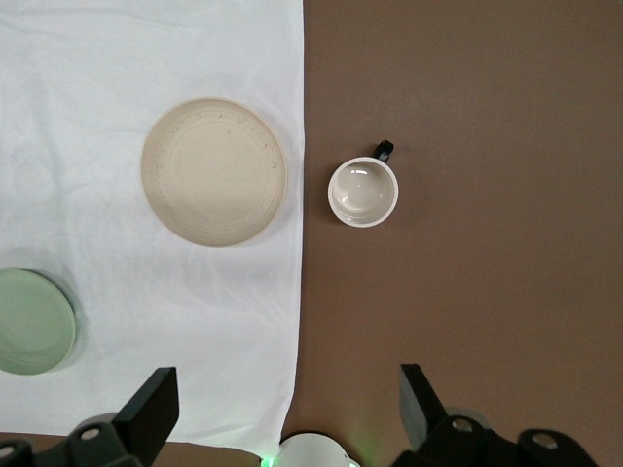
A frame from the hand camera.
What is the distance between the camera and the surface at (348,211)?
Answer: 59.1 centimeters
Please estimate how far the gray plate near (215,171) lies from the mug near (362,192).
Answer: 23.1 centimeters
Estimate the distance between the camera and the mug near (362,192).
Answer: 58.8 centimeters
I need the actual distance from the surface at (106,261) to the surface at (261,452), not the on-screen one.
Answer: 44.7 centimeters
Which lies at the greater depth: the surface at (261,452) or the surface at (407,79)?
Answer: the surface at (261,452)
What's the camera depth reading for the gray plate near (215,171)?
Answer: 58.5 centimeters
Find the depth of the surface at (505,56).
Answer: 54.0 centimeters
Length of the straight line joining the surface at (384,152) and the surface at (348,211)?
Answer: 10.6 centimeters
